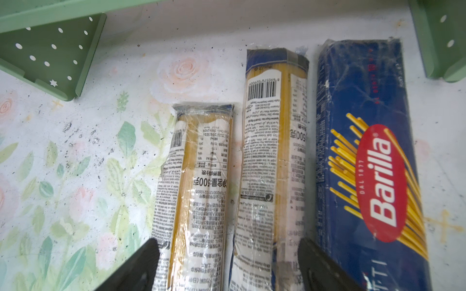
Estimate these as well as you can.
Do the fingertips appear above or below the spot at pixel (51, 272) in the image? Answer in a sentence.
In the image, the fingertips are above the spot at pixel (51, 272).

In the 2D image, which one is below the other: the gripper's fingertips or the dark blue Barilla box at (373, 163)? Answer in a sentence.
In the 2D image, the gripper's fingertips are below the dark blue Barilla box at (373, 163).

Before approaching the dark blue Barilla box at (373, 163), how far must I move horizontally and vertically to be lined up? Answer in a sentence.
It needs 0.115 m right and 0.023 m up.

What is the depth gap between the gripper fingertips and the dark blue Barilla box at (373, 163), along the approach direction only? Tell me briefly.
Around 0.049 m forward.

